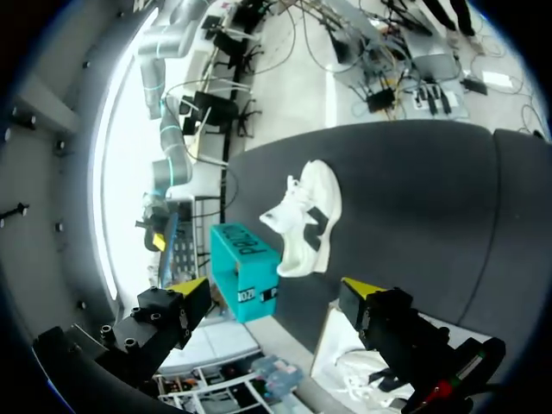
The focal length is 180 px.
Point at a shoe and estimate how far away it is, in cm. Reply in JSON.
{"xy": [305, 217], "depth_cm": 40.2}
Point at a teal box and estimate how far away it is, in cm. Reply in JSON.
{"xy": [244, 263], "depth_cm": 54.7}
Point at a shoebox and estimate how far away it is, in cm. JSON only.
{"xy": [338, 340], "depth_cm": 37.7}
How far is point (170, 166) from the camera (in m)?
0.525
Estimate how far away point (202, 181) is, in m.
3.032
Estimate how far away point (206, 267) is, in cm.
334.3
